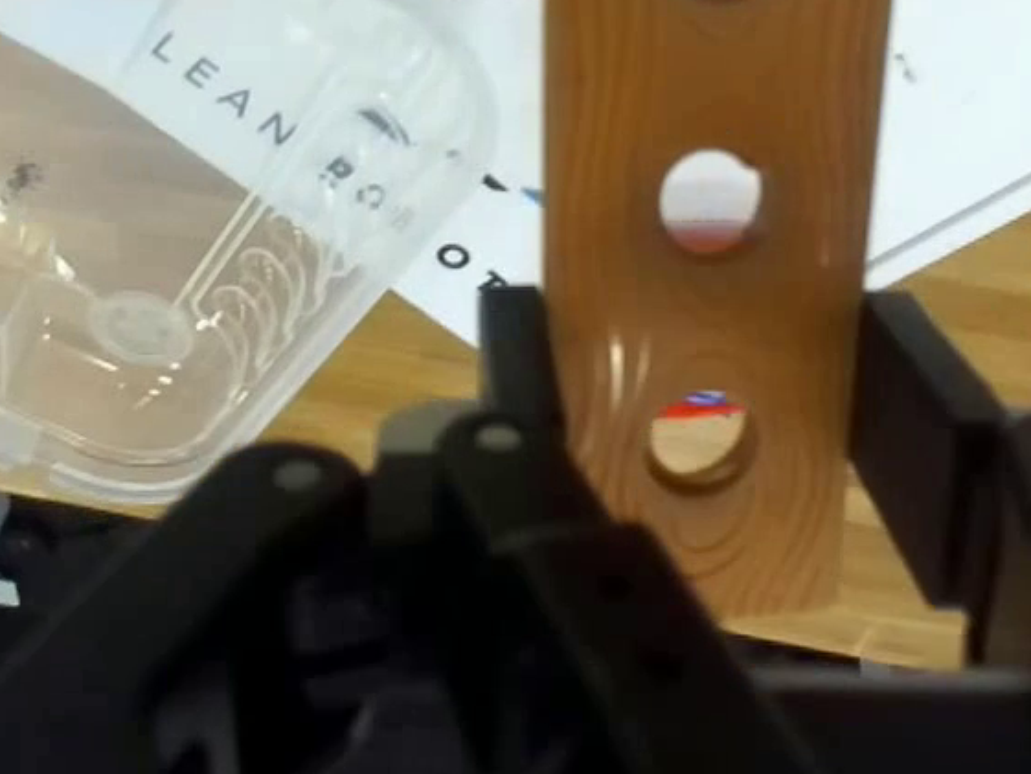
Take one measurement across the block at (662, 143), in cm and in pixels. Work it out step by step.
Real size ≈ 3.9 cm
Opposite edges: (545, 140), (878, 151)
Size in the image = √((878 − 545)² + (151 − 140)²) = 333 px
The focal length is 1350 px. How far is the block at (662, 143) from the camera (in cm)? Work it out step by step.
Distance from the camera = focal length × real size / size in the image = 1350 × 3.9 / 333 = 15.8 cm
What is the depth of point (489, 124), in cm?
37.3
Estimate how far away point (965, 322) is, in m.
0.553
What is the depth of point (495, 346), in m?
0.148
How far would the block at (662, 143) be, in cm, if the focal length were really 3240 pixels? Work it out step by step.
Distance from the camera = focal length × real size / size in the image = 3240 × 3.9 / 333 = 37.9 cm
